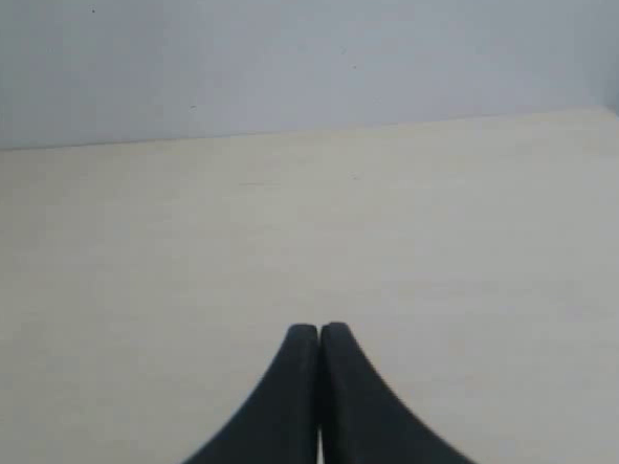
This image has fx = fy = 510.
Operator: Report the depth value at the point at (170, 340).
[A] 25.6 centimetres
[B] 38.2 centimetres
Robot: B
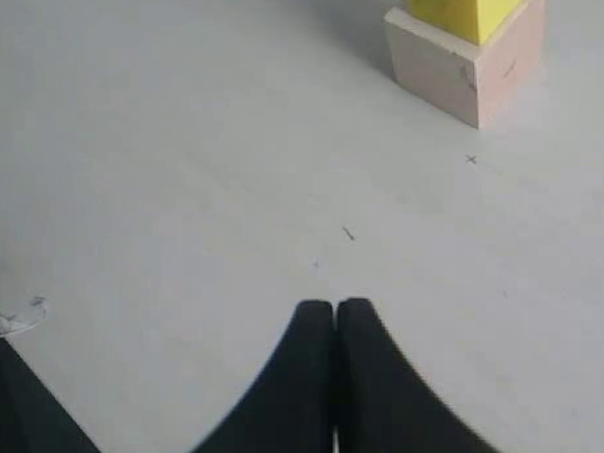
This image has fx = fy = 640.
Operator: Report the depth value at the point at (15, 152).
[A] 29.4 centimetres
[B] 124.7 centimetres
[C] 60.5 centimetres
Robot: C
